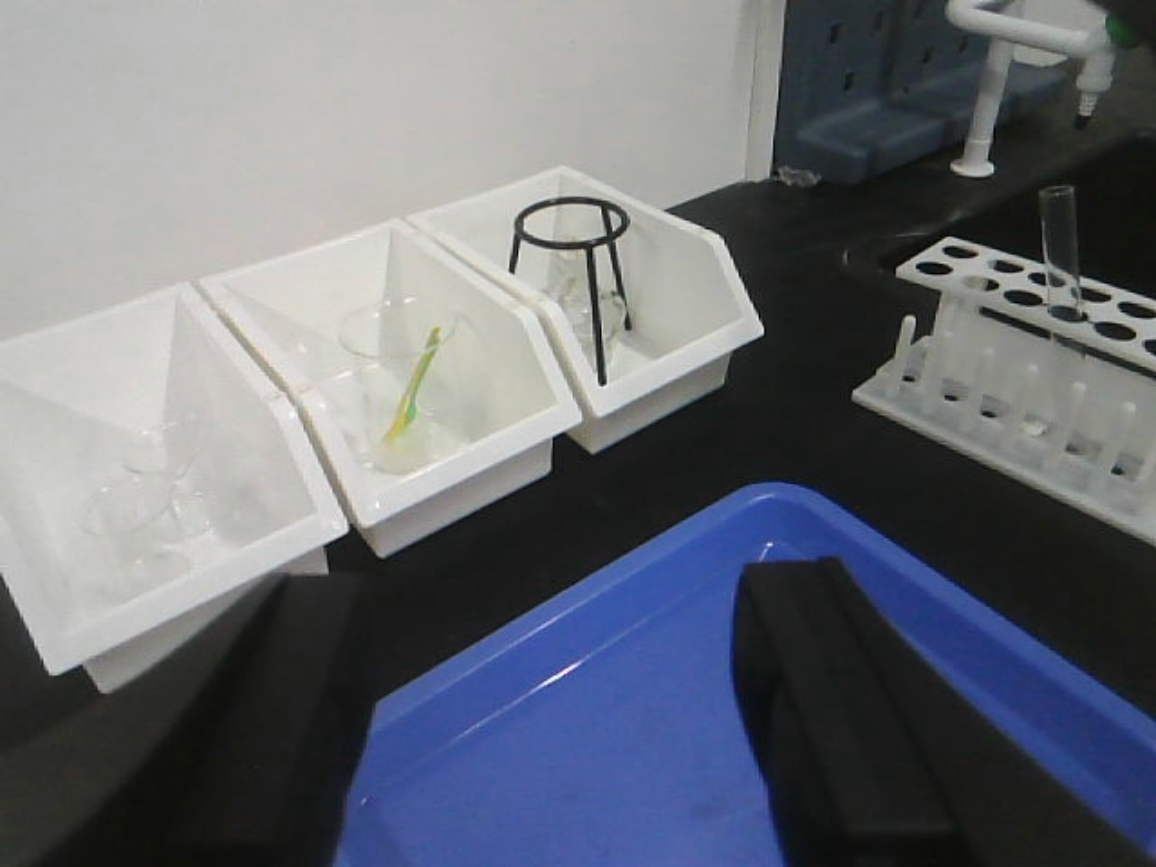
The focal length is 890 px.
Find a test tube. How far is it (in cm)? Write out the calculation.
Location: (1057, 199)
Edges: (1056, 187), (1066, 320)
Size in pixels = sqrt((1066 - 1056)**2 + (320 - 187)**2) = 133 px
Physical size ~ 8.2 cm
Depth = focal length * physical size / size in pixels = 890 * 8.2 / 133 = 54.9 cm
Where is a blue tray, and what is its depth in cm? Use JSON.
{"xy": [580, 739], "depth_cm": 44.5}
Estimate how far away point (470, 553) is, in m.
0.552
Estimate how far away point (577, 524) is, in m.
0.568
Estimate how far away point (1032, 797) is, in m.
0.079
